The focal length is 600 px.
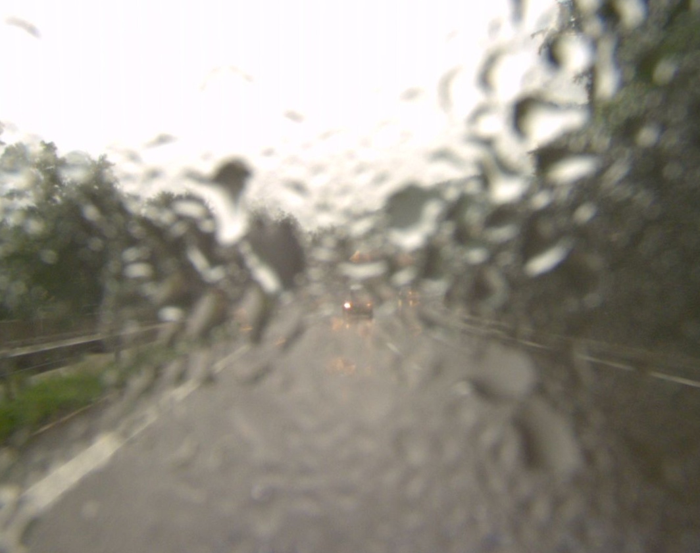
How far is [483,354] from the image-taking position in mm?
15489

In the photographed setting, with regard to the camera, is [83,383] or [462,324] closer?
[83,383]

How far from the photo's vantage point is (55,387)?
8622 millimetres

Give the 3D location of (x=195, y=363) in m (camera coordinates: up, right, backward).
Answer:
(-2.04, -3.69, -13.50)

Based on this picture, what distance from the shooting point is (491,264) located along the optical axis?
3318cm

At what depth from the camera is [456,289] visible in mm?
47245

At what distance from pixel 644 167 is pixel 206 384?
517 inches

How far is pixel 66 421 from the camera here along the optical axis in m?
6.92

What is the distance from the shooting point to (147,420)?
7.66 m

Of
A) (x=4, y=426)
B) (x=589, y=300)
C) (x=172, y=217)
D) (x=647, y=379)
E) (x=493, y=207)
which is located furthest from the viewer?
(x=172, y=217)

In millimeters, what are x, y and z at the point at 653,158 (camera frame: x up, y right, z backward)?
(2980, 7611, -16487)

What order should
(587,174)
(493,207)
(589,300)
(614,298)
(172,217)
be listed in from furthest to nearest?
(172,217) → (493,207) → (587,174) → (589,300) → (614,298)

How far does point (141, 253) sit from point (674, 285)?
45.8 metres

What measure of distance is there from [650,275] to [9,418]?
14119 millimetres

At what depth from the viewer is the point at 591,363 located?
1376 centimetres

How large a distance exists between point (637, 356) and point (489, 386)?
534cm

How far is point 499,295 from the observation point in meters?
28.9

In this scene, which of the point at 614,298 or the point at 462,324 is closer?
the point at 614,298

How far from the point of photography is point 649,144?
17288 millimetres

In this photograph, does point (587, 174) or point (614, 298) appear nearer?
point (614, 298)

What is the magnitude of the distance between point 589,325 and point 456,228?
38471mm

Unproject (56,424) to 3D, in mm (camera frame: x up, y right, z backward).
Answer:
(-1756, -3522, -6691)

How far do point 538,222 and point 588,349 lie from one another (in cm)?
1076
